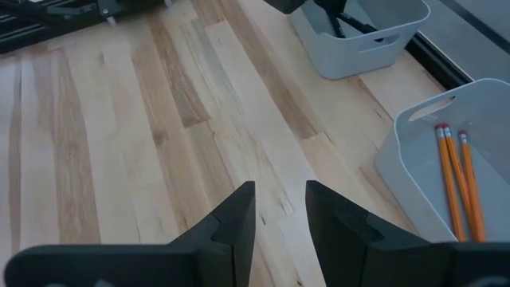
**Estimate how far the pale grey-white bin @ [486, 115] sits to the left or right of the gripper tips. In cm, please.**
From here, 24.9 centimetres to the right.

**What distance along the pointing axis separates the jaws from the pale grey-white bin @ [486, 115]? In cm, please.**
Approx. 18.8 centimetres.

